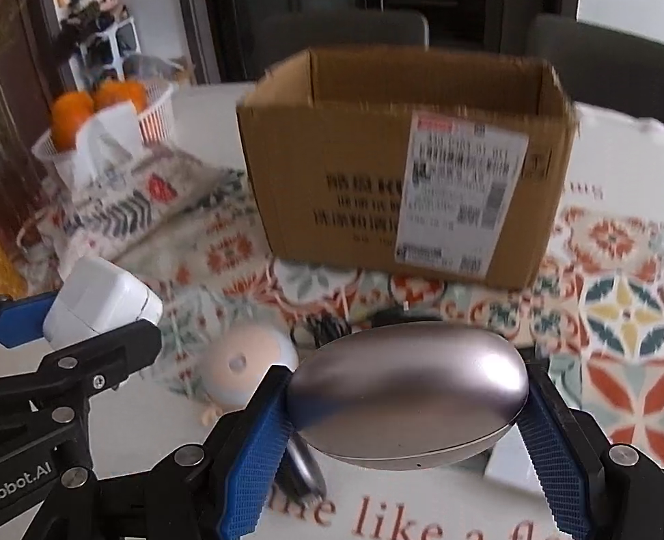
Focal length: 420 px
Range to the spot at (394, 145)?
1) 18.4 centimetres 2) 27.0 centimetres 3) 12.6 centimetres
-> 2
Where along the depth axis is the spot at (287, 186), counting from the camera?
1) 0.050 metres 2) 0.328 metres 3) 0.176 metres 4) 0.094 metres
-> 2
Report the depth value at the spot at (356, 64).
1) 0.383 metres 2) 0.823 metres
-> 1
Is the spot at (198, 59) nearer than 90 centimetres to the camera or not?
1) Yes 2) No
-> 2
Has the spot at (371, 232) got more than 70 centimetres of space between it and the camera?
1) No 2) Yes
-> 1
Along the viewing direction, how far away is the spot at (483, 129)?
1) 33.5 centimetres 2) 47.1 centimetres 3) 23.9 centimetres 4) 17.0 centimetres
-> 3
